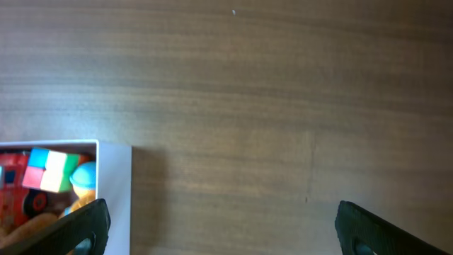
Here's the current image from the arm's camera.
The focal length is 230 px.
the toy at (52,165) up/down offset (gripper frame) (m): down by 0.096
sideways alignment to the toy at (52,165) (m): left by 0.222
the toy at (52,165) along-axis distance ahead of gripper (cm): 17.3
